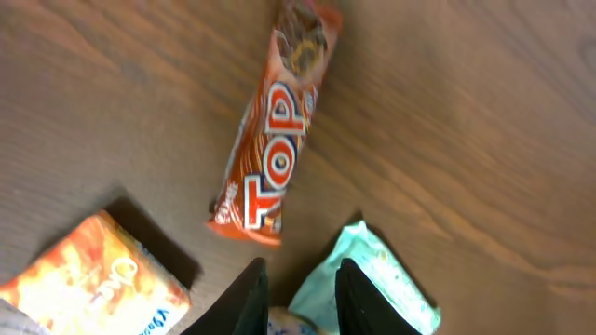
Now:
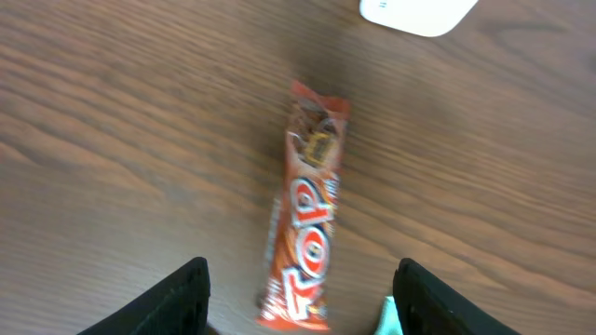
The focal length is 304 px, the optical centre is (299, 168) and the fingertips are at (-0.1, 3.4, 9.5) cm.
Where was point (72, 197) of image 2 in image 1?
out of view
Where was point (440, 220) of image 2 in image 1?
[409, 164]
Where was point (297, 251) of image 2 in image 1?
[263, 159]
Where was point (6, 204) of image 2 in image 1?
out of view
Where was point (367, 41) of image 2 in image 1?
out of view
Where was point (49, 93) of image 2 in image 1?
out of view
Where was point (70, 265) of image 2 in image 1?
out of view
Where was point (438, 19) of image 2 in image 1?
out of view
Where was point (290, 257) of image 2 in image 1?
[254, 163]
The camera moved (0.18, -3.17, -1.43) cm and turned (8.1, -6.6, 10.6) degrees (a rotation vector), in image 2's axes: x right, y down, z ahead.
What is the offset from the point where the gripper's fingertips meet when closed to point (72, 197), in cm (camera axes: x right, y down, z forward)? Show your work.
Match in image 1: out of view, so can't triangulate
Depth ~ 19.8 cm
Right of the camera ~ -15.1 cm
Down from the camera ~ 2.0 cm
Offset = (right, down, depth) - fingertips = (-15.1, 2.0, 19.8) - (-0.1, 3.4, 9.5) = (-15.0, -1.4, 10.3) cm
Between the fingers? no
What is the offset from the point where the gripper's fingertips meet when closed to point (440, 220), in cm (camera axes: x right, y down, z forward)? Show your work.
Match in image 1: (409, 164)
Lens distortion: small
Corrected for the turn = (409, 164) rotated by (-8.1, 6.6, -10.6) degrees = (452, 183)
Shift in y = 183 - 220 = -37 px
Pixels from centre = 183 - 168 = 15 px
Depth = (focal length * move down - pixels from centre * move ahead) / shift = (304 * (-3.17) - 15 * (-1.43)) / (-37) = (-963.68 - (-21.45)) / (-37) = -942.23 / (-37) = 25.5 cm
Right of the camera = (x - centre x) * depth / focal length = (440 - 299) * 25.5 / 304 = 11.8 cm
Down from the camera = (y - centre y) * depth / focal length = (220 - 168) * 25.5 / 304 = 4.4 cm
Offset = (right, down, depth) - fingertips = (11.8, 4.4, 25.5) - (-0.1, 3.4, 9.5) = (11.9, 1.0, 16.0) cm
Between the fingers? no
